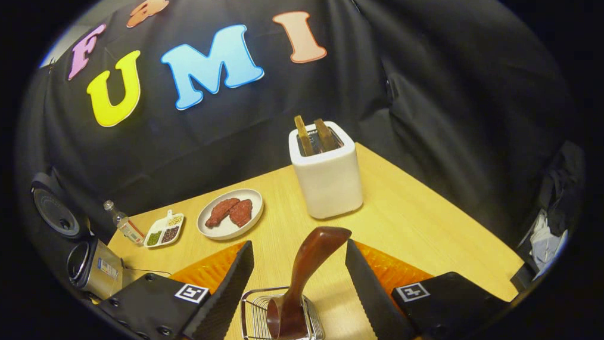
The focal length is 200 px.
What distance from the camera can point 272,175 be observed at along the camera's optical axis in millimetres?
658

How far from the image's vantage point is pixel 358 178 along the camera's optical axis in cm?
35.5

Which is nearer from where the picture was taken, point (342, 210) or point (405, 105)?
point (342, 210)

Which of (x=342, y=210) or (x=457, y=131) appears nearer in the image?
(x=342, y=210)

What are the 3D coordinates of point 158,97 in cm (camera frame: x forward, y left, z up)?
(54.5, 56.8, 31.9)

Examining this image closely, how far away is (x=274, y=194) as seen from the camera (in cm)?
54.7

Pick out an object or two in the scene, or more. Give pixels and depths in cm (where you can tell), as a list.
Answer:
- chopstick holder [256, 321]
- wooden spoon [304, 274]: 13.0 cm

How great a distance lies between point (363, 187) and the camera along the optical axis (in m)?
0.461

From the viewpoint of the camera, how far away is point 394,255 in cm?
26.8

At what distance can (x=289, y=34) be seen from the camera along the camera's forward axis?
23.89 inches

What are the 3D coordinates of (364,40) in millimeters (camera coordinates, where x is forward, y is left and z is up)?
(631, -281, 642)

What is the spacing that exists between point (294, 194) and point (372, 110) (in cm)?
58.9

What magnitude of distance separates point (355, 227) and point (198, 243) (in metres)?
0.387

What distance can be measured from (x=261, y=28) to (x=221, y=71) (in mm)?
273

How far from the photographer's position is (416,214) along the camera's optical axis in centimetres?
32.9

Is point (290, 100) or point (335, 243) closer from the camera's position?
point (335, 243)

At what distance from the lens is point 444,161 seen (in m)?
0.584

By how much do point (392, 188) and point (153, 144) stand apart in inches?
33.75
